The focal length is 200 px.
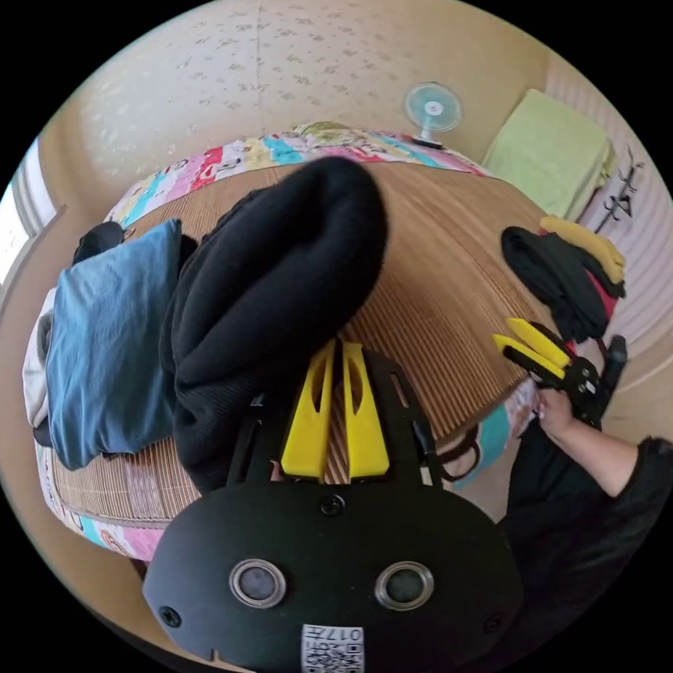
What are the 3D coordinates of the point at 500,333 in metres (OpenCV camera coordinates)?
(0.268, -0.009, 0.271)

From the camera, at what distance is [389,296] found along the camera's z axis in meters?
0.290

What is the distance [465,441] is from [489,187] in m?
1.101

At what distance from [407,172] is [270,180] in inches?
19.53

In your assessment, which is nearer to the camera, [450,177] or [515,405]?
[515,405]

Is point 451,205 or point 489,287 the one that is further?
point 451,205

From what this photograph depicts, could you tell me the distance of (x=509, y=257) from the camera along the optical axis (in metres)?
0.350

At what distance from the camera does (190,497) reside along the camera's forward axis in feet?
0.499

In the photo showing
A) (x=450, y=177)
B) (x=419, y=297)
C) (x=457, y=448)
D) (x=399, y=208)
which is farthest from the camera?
(x=450, y=177)

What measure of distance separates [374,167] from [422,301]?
64.4 cm

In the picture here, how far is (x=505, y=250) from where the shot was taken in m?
0.357

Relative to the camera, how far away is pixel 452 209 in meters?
0.465

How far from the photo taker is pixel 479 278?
0.328 meters

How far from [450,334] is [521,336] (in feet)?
0.497

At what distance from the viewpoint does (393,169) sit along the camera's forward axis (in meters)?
0.604

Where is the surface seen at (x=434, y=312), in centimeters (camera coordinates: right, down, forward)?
(14.3, -3.7, 28.0)

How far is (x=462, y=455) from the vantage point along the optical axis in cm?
19.1

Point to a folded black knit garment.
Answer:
(273, 281)

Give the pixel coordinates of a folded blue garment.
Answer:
(106, 339)
